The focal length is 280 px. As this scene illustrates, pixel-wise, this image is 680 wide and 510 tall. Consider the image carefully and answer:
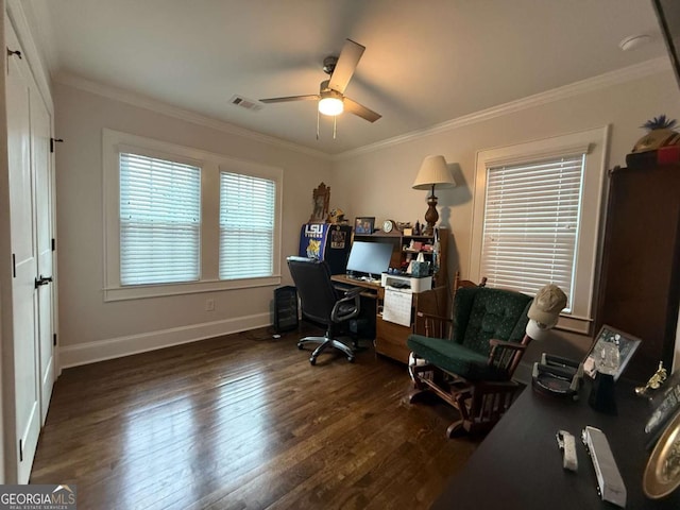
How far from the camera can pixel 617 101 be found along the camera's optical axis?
2.15 meters

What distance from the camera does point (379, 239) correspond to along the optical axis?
150 inches

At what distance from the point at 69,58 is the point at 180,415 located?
111 inches

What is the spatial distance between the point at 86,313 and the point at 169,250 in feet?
2.98

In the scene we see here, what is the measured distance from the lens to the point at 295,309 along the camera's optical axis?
13.1 feet

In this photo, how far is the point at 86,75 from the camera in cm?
243

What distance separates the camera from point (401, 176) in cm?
359

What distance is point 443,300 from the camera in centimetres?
305

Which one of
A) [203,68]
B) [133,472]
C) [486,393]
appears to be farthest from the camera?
[203,68]

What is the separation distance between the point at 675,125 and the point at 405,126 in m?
2.10

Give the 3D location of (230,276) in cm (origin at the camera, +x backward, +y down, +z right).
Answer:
(-362, 28, -140)

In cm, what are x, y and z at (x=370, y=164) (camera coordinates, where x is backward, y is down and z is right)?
(-396, -127, 42)

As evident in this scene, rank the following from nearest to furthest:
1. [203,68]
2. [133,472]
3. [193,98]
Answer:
[133,472] → [203,68] → [193,98]

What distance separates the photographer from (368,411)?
212cm

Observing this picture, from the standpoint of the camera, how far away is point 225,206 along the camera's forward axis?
3.51 metres

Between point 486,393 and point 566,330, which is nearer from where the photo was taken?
point 486,393

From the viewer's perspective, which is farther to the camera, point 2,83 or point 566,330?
point 566,330

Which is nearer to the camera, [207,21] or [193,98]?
[207,21]

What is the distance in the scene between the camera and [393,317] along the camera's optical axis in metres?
2.84

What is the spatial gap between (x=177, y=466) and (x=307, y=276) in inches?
65.3

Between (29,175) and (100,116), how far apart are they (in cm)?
148

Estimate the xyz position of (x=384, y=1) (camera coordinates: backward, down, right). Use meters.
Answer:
(-1.55, -1.38, 0.24)

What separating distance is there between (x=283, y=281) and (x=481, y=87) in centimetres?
321
